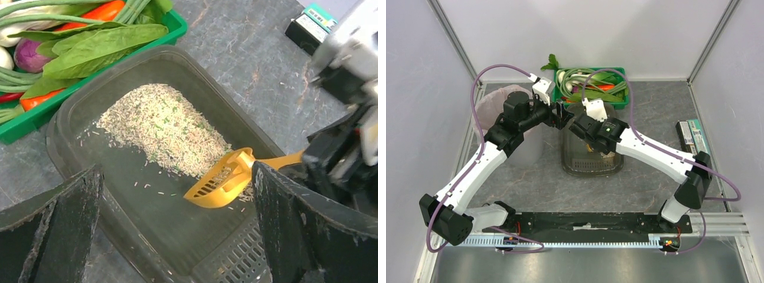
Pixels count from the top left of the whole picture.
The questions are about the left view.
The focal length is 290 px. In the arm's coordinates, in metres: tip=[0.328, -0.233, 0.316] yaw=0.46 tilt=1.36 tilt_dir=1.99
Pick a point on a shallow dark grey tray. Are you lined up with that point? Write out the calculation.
Shallow dark grey tray: at (63, 149)
Going straight down, the gripper lands at: (146, 245)
Gap right in the picture ≈ -0.111 m
Gap up in the picture ≈ 0.098 m
Picture right, in the arm's axes = (cos(yaw), sin(yaw)) = (cos(0.46), sin(0.46)) = (0.896, 0.444)
Picture up, in the arm's axes = (-sin(yaw), cos(yaw)) = (-0.444, 0.896)
Move = gap right × picture right + gap up × picture up = -0.111 × (0.896, 0.444) + 0.098 × (-0.444, 0.896) = (-0.143, 0.039) m
Goal = tip + move = (0.328, -0.233) + (-0.143, 0.039) = (0.185, -0.194) m
Distance to move = √((-0.143)² + 0.039²) = 0.148 m
Lined up (within 0.02 m)? 0.148 ≥ 0.02, so no
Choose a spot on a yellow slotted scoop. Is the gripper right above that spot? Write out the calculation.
Yellow slotted scoop: at (225, 177)
Going straight down, the gripper lands at: (146, 245)
Gap right in the picture ≈ 0.089 m
Gap up in the picture ≈ 0.069 m
Picture right, in the arm's axes = (cos(yaw), sin(yaw)) = (cos(0.46), sin(0.46)) = (0.896, 0.444)
Picture up, in the arm's axes = (-sin(yaw), cos(yaw)) = (-0.444, 0.896)
Move = gap right × picture right + gap up × picture up = 0.089 × (0.896, 0.444) + 0.069 × (-0.444, 0.896) = (0.049, 0.101) m
Goal = tip + move = (0.328, -0.233) + (0.049, 0.101) = (0.377, -0.132) m
Distance to move = √(0.049² + 0.101²) = 0.112 m
Lined up (within 0.02 m)? 0.112 ≥ 0.02, so no
